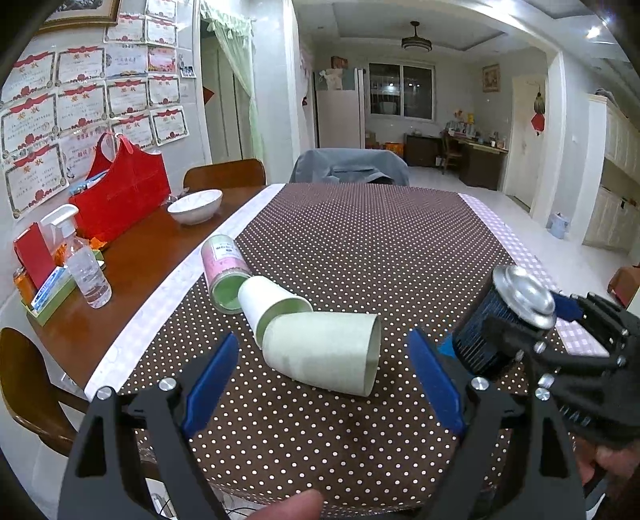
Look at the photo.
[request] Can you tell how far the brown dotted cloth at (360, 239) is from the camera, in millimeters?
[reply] 480 millimeters.
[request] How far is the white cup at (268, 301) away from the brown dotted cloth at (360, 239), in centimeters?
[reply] 27.9 centimeters.
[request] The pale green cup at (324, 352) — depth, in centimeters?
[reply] 19.7 centimeters.
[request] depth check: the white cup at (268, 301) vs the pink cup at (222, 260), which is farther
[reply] The pink cup.
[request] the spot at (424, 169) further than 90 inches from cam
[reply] Yes.
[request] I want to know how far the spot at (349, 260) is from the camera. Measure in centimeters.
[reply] 42.3 centimeters.
